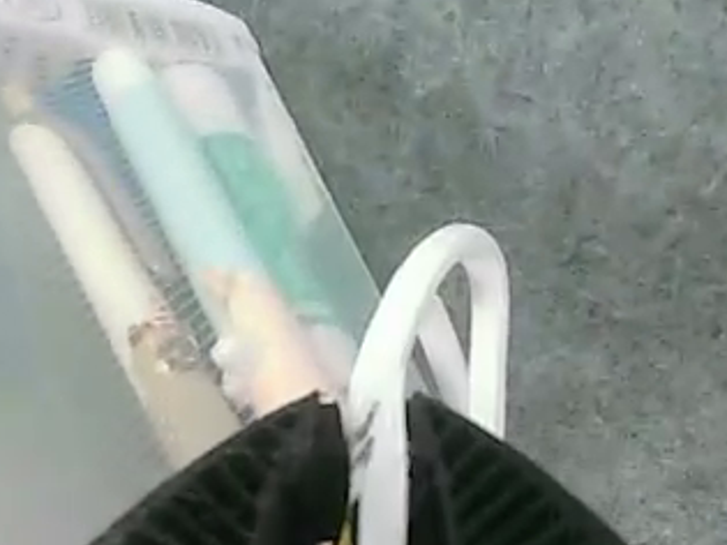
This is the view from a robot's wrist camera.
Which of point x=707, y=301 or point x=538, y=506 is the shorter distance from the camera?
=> point x=538, y=506
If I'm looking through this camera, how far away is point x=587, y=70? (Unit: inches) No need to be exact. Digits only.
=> 9
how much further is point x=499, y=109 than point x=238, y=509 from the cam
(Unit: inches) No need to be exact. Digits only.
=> 5
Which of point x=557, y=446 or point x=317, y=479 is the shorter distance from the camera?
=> point x=317, y=479
